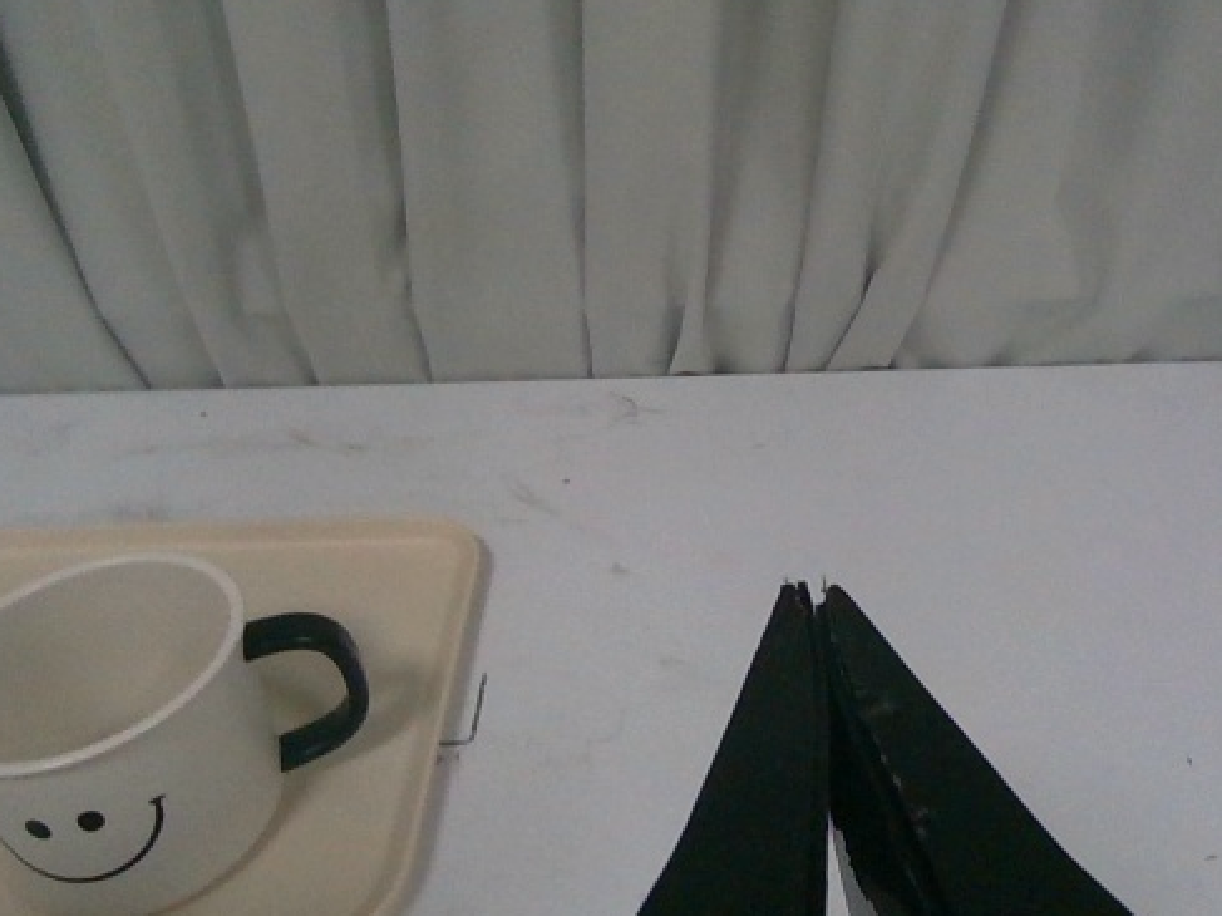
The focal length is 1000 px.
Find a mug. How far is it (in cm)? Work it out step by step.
Pixel: (91, 713)
Edges: (50, 575), (245, 852)
Size in pixels = sqrt((245 - 50)^2 + (852 - 575)^2) = 339 px
Actual size ≈ 11.7 cm
Depth = focal length * actual size / size in pixels = 1000 * 11.7 / 339 = 34.5 cm
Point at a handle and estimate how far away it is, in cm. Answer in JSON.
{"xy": [297, 631], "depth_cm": 34.8}
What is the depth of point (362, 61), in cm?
49.1
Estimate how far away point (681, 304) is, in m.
0.599
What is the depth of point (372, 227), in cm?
54.6
